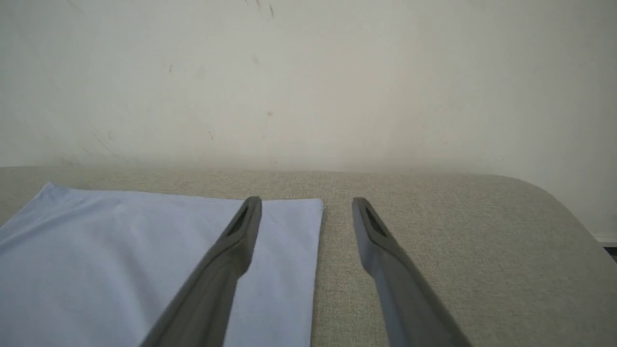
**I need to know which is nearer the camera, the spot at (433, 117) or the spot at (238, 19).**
The spot at (238, 19)

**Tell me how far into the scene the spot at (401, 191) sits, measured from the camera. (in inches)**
Approximately 12.9 in

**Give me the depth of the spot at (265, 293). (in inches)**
Approximately 8.5 in

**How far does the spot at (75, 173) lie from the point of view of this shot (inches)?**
Approximately 15.5 in

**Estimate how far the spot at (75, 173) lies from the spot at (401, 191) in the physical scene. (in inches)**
Approximately 20.9 in

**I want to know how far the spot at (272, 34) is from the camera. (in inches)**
Approximately 13.1 in

